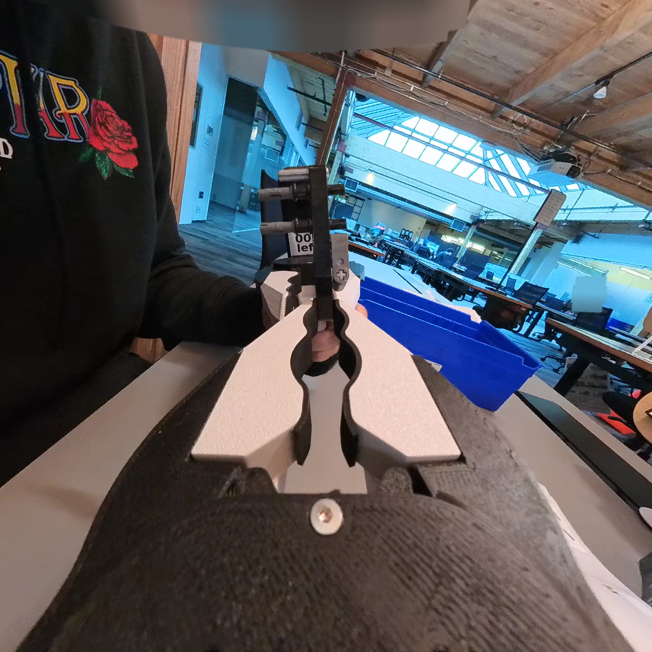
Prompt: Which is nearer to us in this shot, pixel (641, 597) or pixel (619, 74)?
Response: pixel (641, 597)

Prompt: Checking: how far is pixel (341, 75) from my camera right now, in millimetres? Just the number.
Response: 4305

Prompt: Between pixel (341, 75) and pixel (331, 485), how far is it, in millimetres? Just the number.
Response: 5771

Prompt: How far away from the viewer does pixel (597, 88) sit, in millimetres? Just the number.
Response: 3406

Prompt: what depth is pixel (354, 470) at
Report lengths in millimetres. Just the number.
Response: 244

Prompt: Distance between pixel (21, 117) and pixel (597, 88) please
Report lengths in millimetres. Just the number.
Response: 5590

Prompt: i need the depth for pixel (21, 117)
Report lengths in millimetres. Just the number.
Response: 169

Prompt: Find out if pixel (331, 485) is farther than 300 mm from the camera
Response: Nope

